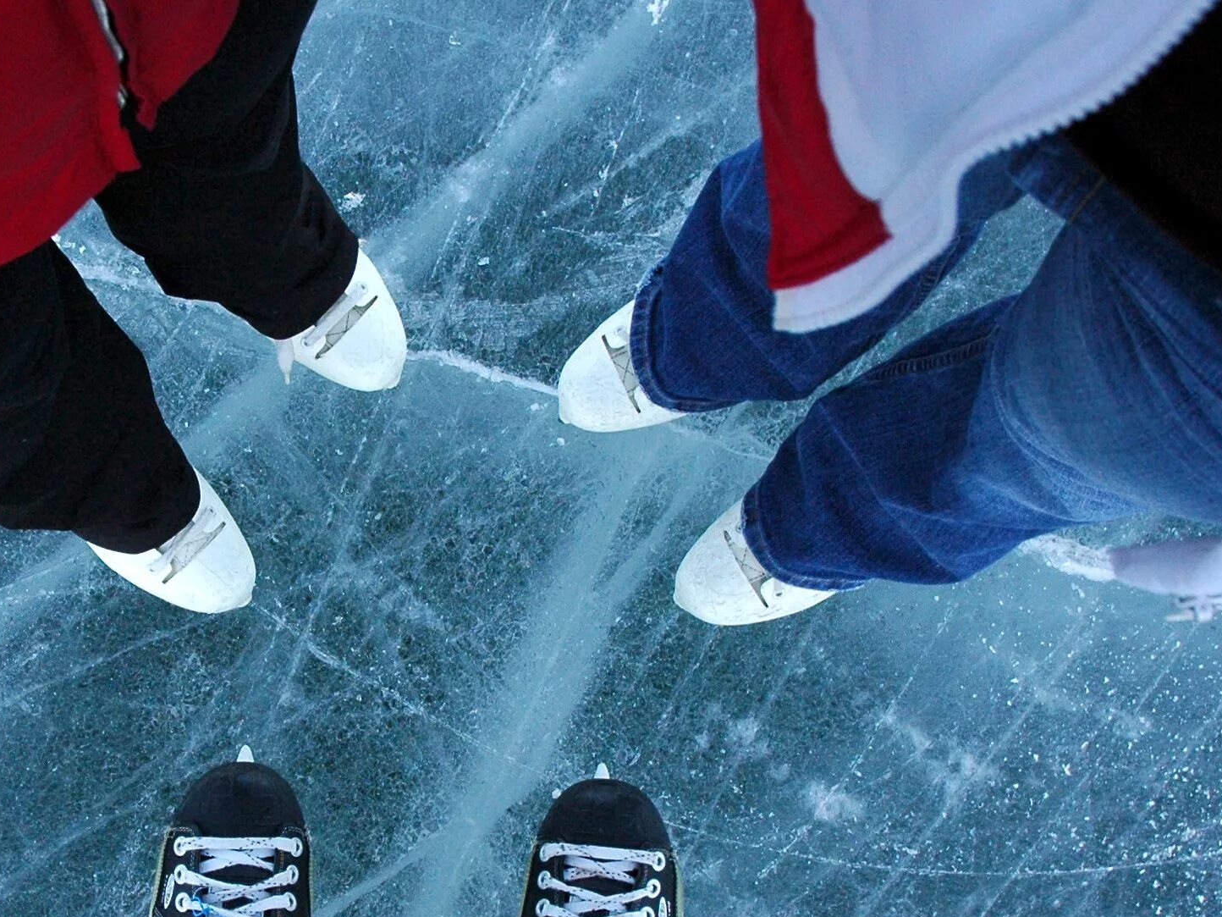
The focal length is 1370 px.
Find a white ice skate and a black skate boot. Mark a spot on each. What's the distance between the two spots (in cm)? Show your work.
White ice skate: at (194, 562), depth ≈ 97.1 cm
Black skate boot: at (604, 880), depth ≈ 96.9 cm
Offset across the image ≈ 36.7 cm
Depth offset = 97.1 - 96.9 = 0.2 cm
Distance = √(offset across the image² + depth offset²) = √(36.7² + 0.2²) = 36.7 cm
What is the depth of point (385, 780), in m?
1.03
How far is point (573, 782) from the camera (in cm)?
102.4
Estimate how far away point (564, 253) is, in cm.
107.0
